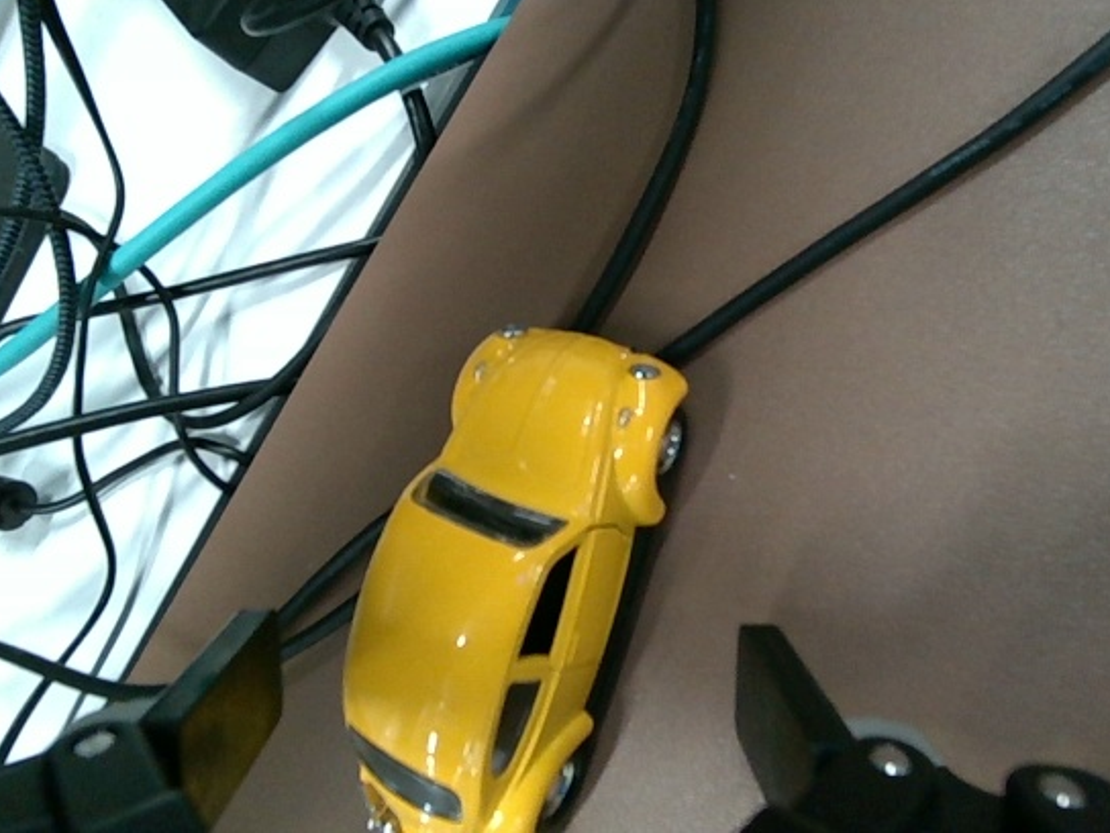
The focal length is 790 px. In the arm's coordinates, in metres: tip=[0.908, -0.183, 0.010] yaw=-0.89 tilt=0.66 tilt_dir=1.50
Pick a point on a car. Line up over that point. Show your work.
Car: pixel (505, 589)
Where the gripper would land: (518, 633)
Gap right in the picture ≈ 0.016 m
Gap up in the picture ≈ 0.008 m
Picture right, in the arm's axes = (cos(yaw), sin(yaw)) = (cos(-0.89), sin(-0.89)) = (0.629, -0.777)
Picture up, in the arm's axes = (-sin(yaw), cos(yaw)) = (0.777, 0.629)
Move = gap right × picture right + gap up × picture up = 0.016 × (0.629, -0.777) + 0.008 × (0.777, 0.629) = (0.016, -0.007) m
New position = tip + move = (0.908, -0.183) + (0.016, -0.007) = (0.924, -0.190) m
Distance to move = √(0.016² + (-0.007)²) = 0.017 m
Lined up to begin with (within 0.02 m)? 0.017 < 0.02, so yes
